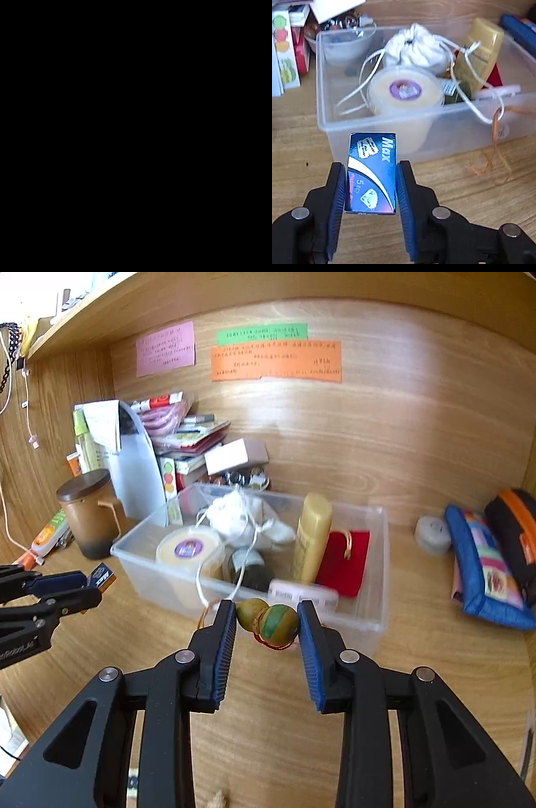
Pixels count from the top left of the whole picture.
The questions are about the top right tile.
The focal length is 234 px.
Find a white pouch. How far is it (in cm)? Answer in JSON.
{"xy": [414, 47], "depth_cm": 21.7}
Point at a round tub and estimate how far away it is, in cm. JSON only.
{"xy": [404, 92], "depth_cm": 20.2}
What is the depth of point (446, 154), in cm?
22.9
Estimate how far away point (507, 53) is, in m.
0.279
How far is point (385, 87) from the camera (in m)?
0.207
